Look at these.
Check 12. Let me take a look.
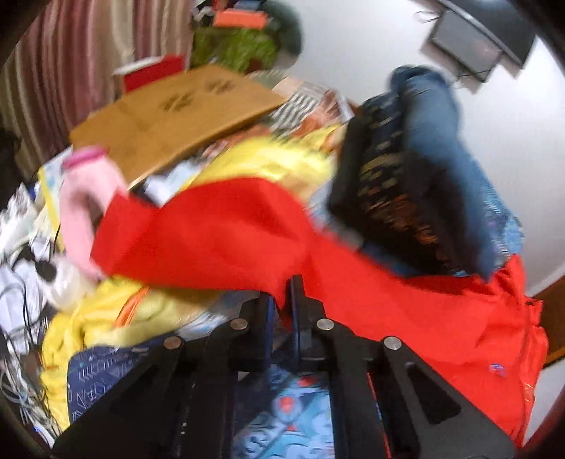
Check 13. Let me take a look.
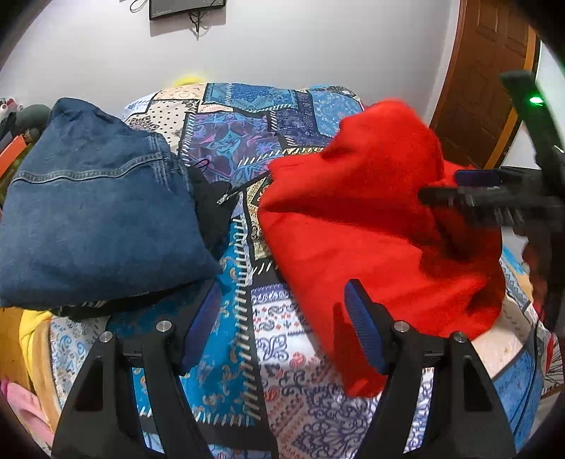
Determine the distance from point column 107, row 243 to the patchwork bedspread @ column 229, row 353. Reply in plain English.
That's roughly 5.8 in.

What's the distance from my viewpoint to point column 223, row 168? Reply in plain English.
The depth is 13.0 in.

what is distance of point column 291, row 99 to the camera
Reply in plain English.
It's roughly 19.8 in from the lens.

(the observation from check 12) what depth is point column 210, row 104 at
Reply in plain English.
Estimated at 16.5 in.

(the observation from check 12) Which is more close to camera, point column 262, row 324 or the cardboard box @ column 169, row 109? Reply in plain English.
Point column 262, row 324 is closer.

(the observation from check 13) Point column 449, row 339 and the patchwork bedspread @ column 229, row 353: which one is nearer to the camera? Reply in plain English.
Point column 449, row 339.

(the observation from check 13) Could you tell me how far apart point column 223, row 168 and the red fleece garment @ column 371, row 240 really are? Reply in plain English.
Around 10.0 in, point to point.

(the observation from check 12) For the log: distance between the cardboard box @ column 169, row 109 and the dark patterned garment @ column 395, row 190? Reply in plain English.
roughly 18.5 in

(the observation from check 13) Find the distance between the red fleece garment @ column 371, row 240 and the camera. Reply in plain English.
Around 7.0 in.

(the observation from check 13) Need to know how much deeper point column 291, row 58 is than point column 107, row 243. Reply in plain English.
Point column 291, row 58 is farther by 34.7 in.

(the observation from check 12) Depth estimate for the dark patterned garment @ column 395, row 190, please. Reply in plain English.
It's about 7.6 in away.

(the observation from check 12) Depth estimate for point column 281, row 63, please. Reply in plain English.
Around 46.7 in.

